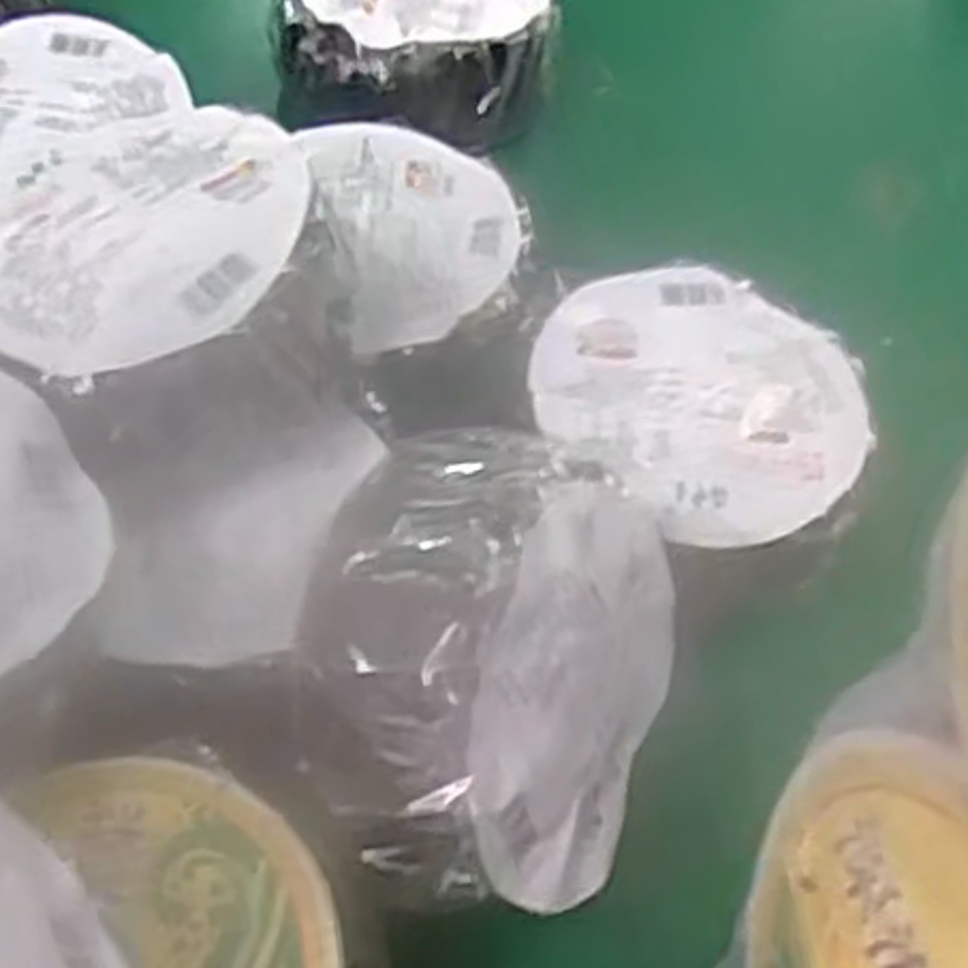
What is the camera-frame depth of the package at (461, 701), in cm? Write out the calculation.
Edges: (485, 430), (485, 900)
Real span parallel to the image plane ≈ 18.4 cm
Span in the image = 900 - 430 = 470 px
Focal length ≈ 1370 px
Distance = focal length · real span / span in the image = 1370 · 18.4 / 470 = 53.6 cm
